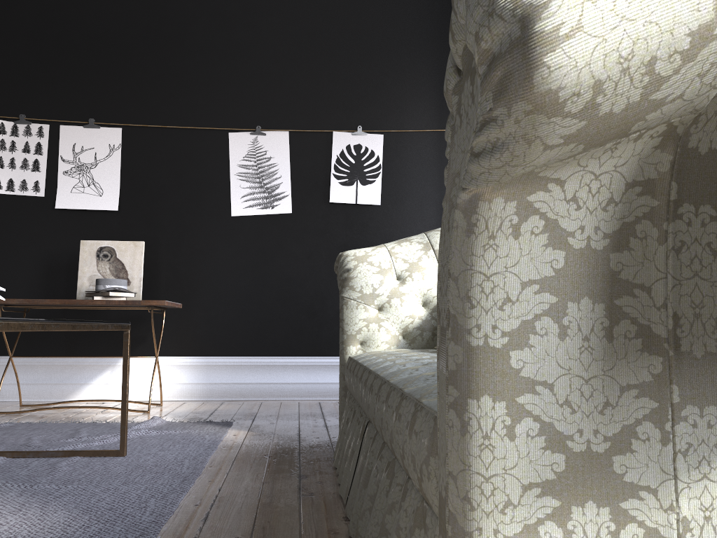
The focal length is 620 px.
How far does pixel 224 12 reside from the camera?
193 inches

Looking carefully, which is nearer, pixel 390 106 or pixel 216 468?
pixel 216 468

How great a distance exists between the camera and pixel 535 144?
2.02 feet

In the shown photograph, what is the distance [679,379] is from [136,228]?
4.51 metres

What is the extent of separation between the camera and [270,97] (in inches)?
193

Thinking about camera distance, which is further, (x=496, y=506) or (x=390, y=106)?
(x=390, y=106)

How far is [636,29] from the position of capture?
551 millimetres

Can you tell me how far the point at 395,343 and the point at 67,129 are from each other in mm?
3316

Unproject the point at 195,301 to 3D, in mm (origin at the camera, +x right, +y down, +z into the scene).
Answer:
(-1237, 153, 4717)

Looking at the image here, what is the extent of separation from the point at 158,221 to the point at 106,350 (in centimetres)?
104

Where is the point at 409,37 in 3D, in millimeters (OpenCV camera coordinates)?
(418, -1981, 5043)

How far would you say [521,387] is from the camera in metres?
0.73

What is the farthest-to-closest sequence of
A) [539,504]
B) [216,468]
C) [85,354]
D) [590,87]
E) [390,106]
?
[390,106]
[85,354]
[216,468]
[539,504]
[590,87]

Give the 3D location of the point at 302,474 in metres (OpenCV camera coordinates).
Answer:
(-0.21, 0.72, 2.32)

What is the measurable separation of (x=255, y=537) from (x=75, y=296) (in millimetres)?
3580

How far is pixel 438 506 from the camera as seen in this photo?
0.85 m

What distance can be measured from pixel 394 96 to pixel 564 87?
182 inches

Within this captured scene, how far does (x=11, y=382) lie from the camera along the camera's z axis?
178 inches

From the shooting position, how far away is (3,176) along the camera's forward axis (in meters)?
4.65

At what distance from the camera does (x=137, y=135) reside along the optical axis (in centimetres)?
477

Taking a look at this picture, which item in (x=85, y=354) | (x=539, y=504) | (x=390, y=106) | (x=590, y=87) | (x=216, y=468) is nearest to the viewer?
(x=590, y=87)

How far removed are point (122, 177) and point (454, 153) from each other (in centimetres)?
446
